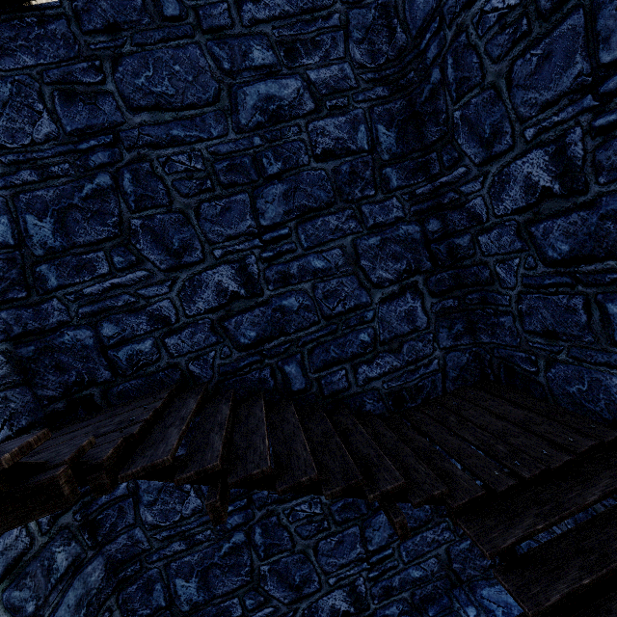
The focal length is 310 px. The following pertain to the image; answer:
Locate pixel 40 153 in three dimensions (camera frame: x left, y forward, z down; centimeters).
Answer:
(321, 369, -185)

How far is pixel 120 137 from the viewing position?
3.83 meters

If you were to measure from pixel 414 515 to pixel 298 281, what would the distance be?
160 inches

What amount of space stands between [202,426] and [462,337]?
3868 millimetres

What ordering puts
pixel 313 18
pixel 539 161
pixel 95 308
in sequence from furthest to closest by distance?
pixel 313 18, pixel 95 308, pixel 539 161

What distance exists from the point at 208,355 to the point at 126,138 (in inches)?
115

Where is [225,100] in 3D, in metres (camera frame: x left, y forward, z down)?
(1.09, 4.02, -2.71)

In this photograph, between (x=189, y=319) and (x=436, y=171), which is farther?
(x=436, y=171)

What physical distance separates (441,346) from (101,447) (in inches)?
172

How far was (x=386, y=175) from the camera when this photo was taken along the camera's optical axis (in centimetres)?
446

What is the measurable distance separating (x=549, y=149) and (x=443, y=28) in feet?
6.58

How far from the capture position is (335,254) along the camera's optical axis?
4383 millimetres

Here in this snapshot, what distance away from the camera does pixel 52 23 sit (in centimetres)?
364

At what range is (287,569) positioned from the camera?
449 centimetres

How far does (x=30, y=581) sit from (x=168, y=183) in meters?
4.48

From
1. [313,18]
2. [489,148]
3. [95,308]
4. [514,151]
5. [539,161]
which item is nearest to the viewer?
[539,161]

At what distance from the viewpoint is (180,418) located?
295 centimetres

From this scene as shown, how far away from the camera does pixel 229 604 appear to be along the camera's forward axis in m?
4.36

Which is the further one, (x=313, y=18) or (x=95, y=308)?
(x=313, y=18)

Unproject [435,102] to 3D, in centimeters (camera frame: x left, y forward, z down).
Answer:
(-167, 407, -272)

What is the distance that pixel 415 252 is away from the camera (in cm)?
460

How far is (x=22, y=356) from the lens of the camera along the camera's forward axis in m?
3.67
